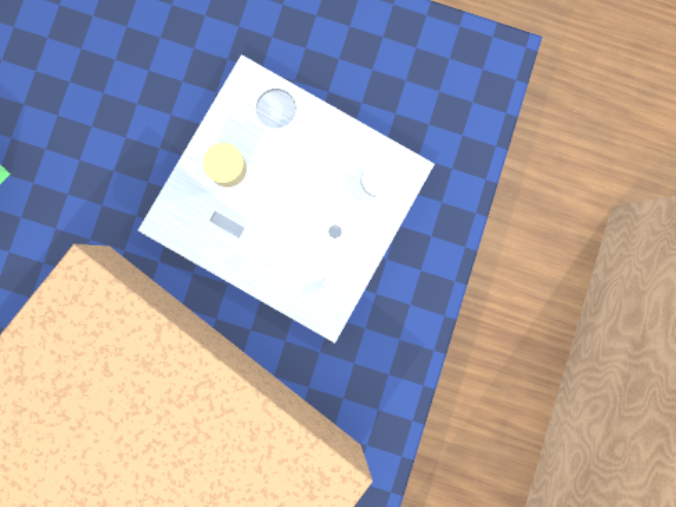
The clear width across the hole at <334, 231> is 0.9 cm.
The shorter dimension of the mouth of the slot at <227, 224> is 0.8 cm.
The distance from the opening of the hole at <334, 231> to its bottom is 0.8 cm.
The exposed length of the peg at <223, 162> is 3.6 cm.
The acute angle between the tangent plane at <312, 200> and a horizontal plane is 0 deg.
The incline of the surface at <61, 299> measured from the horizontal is 0 deg.
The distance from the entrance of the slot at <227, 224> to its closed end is 0.8 cm.
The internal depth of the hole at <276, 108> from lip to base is 0.8 cm.
